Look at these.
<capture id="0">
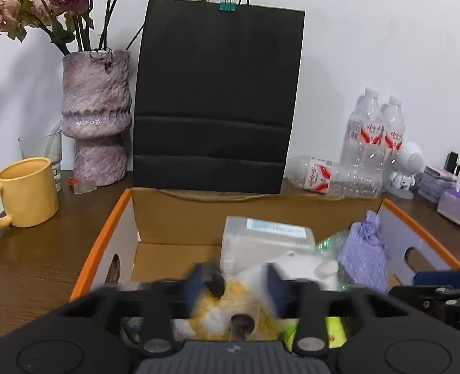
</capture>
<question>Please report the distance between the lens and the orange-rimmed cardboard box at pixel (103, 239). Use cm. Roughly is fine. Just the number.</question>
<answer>19</answer>
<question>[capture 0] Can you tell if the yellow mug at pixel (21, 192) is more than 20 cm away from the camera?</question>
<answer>Yes</answer>
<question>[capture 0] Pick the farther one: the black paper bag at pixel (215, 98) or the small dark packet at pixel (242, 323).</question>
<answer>black paper bag</answer>
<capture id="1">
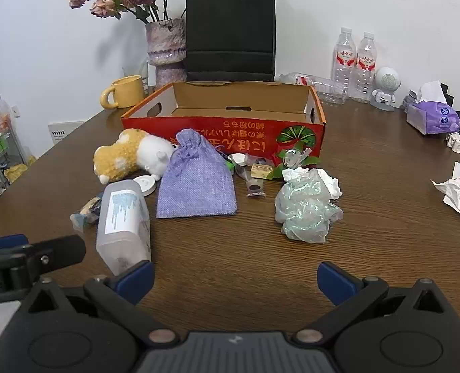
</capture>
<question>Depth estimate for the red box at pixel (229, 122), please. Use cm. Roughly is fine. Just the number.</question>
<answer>36</answer>
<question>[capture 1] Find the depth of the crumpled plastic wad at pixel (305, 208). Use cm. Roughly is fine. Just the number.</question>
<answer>24</answer>
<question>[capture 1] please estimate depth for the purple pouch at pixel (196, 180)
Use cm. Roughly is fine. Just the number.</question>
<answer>31</answer>
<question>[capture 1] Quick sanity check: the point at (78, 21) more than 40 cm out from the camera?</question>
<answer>Yes</answer>
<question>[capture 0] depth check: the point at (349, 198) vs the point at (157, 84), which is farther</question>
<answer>point at (157, 84)</answer>
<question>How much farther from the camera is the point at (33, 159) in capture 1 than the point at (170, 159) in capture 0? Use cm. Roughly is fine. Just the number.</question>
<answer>97</answer>
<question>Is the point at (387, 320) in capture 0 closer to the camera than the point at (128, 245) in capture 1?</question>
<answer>Yes</answer>
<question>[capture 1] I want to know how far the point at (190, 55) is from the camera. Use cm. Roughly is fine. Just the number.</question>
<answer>66</answer>
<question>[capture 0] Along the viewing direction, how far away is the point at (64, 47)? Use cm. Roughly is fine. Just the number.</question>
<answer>33</answer>
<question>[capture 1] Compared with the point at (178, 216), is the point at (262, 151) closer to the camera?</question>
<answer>No</answer>
